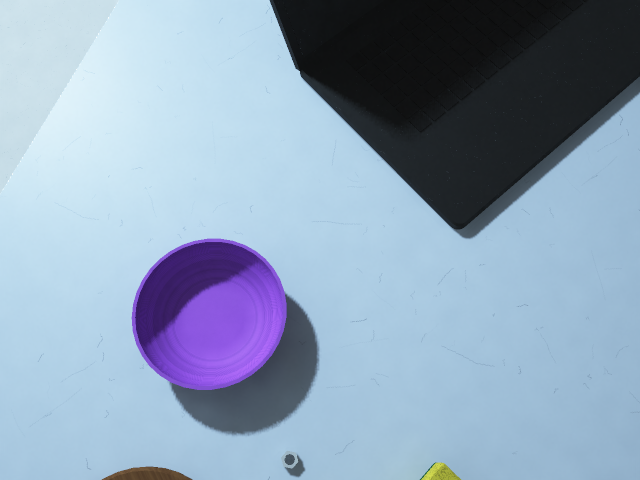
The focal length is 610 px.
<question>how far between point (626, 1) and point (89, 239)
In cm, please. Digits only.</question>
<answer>61.4</answer>
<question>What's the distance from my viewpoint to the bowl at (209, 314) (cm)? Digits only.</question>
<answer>54.7</answer>
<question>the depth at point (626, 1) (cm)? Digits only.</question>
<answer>65.9</answer>
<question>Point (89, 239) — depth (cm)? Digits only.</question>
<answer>57.5</answer>
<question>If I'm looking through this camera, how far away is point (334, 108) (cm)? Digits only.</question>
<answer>61.9</answer>
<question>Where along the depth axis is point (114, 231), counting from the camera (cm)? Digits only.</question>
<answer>57.8</answer>
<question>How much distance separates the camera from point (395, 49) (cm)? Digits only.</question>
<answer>63.5</answer>
